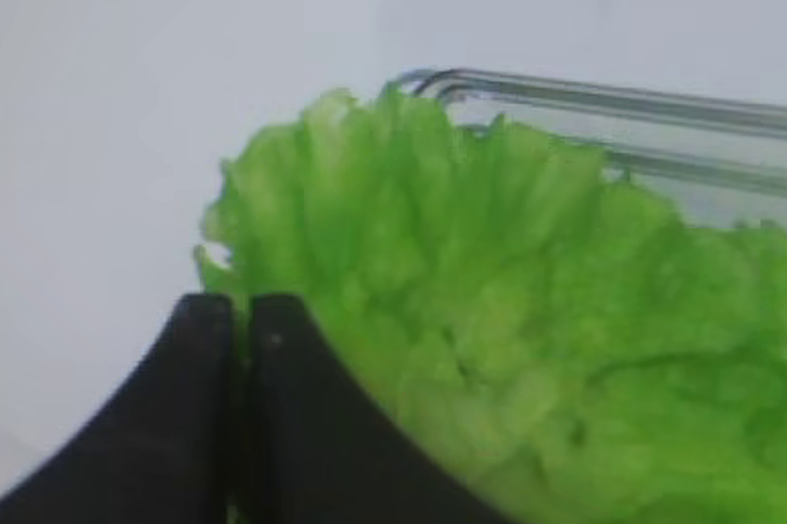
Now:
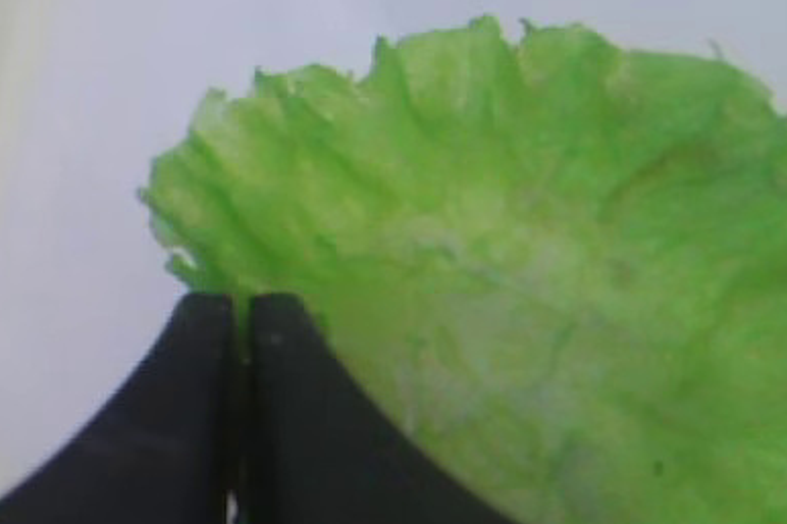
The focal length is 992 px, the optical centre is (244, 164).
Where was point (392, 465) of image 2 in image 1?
on the gripper
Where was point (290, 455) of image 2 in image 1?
on the gripper
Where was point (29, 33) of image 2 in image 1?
out of view
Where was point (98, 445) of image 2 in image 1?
on the gripper
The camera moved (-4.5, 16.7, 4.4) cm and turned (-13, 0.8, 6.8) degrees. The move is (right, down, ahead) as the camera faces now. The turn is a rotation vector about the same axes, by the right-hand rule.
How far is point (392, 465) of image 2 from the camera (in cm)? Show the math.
Same point in image 1: it moves with the camera, so can't triangulate
Depth: about 7.8 cm
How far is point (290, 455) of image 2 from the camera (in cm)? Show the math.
Same point in image 1: it moves with the camera, so can't triangulate
Depth: about 8.0 cm
